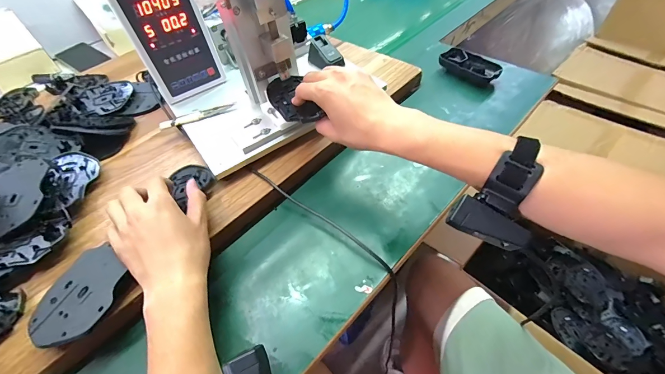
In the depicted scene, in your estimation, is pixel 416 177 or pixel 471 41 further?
pixel 471 41

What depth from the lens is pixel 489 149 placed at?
0.968ft

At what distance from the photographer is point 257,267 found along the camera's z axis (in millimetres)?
381

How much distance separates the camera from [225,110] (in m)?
0.503

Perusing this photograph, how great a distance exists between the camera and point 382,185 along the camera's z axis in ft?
1.468

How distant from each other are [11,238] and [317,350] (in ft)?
1.290

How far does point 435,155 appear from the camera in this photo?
0.313 metres

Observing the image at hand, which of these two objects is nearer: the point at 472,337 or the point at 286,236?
the point at 286,236

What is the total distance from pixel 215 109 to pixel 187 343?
0.356 metres

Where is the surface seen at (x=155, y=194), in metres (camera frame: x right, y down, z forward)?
(-0.191, 0.008, 0.340)

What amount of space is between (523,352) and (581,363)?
0.273m

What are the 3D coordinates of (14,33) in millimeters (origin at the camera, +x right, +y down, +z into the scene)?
(-734, -354, 725)

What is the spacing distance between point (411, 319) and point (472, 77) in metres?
0.468

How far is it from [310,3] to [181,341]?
1208 mm

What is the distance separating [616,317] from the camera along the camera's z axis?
2.182 feet

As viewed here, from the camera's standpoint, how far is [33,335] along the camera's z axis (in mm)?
302

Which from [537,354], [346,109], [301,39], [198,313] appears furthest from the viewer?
[301,39]

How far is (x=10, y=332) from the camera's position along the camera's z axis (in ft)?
1.071

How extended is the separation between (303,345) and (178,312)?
5.00 inches

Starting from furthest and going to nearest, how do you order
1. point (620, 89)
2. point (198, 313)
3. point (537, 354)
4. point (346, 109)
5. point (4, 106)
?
point (620, 89) → point (4, 106) → point (537, 354) → point (346, 109) → point (198, 313)

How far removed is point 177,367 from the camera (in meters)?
0.260

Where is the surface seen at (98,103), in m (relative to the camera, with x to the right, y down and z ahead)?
(-0.425, -0.152, 0.572)

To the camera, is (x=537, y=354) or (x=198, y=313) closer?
(x=198, y=313)
